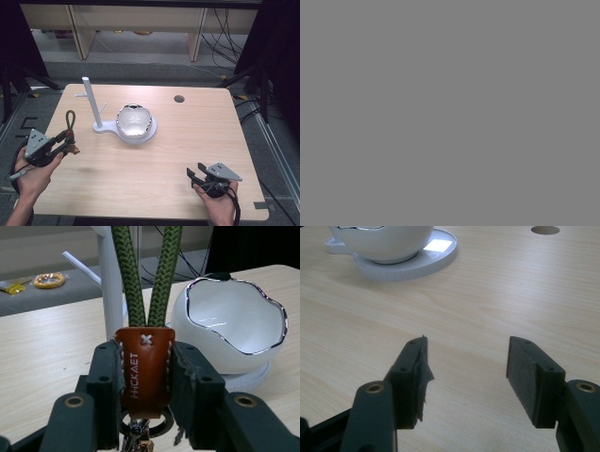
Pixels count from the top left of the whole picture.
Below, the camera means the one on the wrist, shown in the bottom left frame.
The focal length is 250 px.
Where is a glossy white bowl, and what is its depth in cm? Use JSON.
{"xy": [231, 329], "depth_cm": 35.5}
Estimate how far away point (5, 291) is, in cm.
197.5
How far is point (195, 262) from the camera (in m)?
1.988
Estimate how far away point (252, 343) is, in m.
0.343
